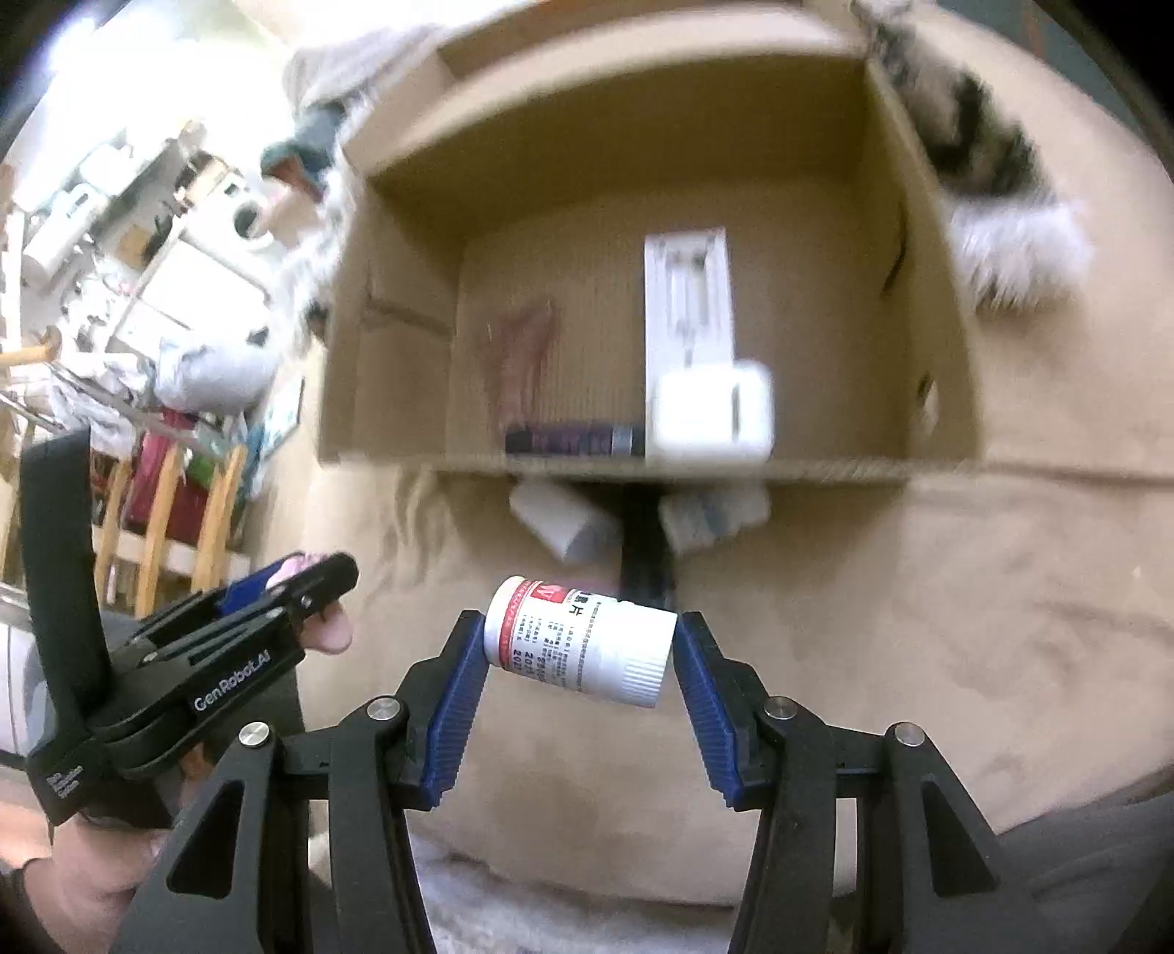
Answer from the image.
The width across the white pill bottle works out to 1.0 inches.
The estimated depth of the white pill bottle from the camera is 4.3 inches.
